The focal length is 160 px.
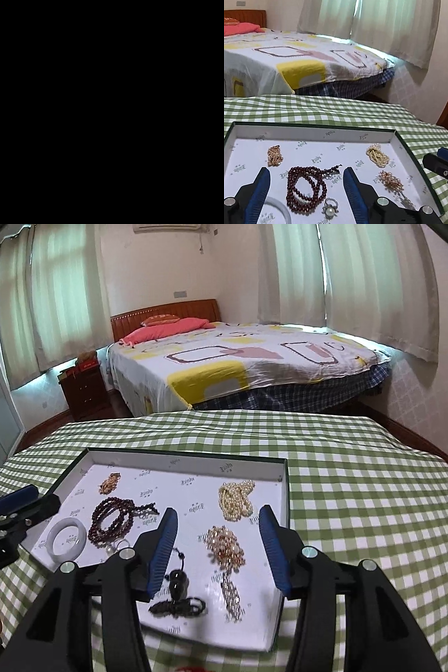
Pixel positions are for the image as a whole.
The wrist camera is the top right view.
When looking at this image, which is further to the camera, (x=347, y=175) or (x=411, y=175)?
(x=411, y=175)

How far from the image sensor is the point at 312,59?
1.942 feet

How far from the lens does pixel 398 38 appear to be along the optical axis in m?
1.400

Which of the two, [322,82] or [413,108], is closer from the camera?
[322,82]

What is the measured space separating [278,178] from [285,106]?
0.232 m

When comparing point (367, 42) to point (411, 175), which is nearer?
point (411, 175)

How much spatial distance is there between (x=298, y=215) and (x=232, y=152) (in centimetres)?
14.9

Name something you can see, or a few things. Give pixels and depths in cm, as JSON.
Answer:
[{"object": "patterned bed", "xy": [281, 60], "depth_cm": 50.3}, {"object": "drawn curtains", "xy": [389, 8], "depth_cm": 130.2}]

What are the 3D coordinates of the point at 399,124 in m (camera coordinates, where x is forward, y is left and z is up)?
(0.424, -0.180, -0.032)

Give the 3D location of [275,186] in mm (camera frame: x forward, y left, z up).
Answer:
(188, 80, -101)

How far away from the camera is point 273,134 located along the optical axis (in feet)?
0.851

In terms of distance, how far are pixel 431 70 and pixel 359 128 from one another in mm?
1530

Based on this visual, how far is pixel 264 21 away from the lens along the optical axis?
88.16 inches

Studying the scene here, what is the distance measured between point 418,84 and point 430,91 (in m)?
0.145

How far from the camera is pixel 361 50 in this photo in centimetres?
141.7

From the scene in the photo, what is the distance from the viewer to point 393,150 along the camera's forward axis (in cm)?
32.3

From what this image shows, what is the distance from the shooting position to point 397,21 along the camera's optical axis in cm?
132.0

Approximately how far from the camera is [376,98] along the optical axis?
1.805 meters
